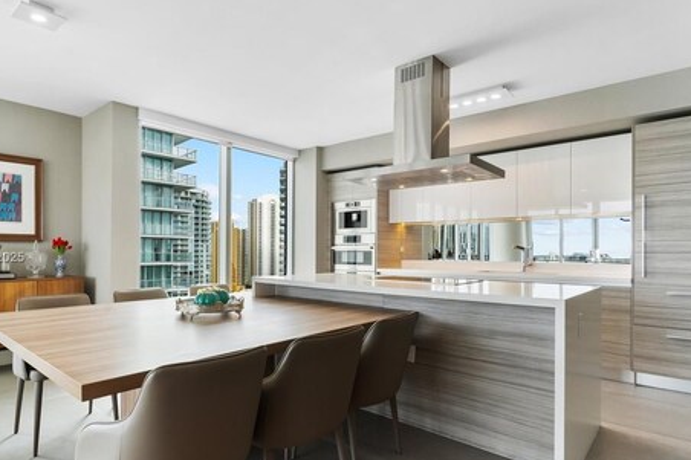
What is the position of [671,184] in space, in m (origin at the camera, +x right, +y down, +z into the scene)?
(2.66, -0.36, 3.60)

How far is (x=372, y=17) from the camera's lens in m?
2.66

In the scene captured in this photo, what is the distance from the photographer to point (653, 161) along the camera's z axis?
12.2ft

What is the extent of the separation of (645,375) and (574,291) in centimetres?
204

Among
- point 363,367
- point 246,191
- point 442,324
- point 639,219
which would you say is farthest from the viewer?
point 246,191

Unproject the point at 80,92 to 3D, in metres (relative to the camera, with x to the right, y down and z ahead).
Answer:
(-2.50, -1.28, 3.79)

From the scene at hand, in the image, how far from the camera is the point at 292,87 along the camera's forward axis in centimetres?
378

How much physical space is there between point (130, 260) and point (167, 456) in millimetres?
3472

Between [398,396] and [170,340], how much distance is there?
165cm

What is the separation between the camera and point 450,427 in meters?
2.46

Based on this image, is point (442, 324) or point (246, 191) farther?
point (246, 191)

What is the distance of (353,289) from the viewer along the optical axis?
259 centimetres

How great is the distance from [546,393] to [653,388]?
220 centimetres

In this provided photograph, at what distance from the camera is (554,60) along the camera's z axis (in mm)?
3317

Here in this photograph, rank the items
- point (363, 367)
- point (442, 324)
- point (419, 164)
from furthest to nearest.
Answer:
point (419, 164) > point (442, 324) > point (363, 367)

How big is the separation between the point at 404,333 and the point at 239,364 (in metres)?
1.11

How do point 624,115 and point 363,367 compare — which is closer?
point 363,367

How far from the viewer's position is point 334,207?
6.08m

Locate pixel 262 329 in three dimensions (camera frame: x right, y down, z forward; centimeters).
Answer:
(-41, 48, 192)

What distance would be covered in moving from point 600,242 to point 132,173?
4789mm

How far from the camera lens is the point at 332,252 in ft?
19.7

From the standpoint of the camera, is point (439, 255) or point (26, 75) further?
point (439, 255)

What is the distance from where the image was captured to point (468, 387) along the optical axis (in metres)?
2.39
